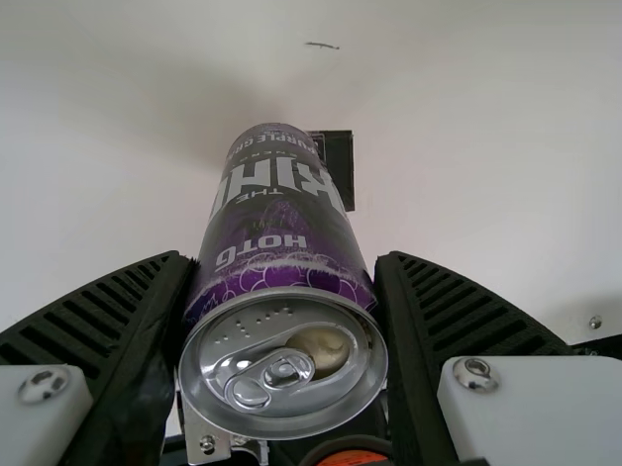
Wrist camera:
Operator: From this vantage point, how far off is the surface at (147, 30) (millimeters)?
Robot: 232 millimeters
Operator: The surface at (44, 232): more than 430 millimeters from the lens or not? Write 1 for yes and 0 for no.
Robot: 0
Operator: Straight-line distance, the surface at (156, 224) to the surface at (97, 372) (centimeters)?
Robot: 19.9 centimeters
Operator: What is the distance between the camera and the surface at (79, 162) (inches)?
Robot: 9.5 inches
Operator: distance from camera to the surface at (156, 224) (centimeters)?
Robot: 26.2 centimeters
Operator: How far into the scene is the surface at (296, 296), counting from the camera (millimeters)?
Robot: 94 millimeters
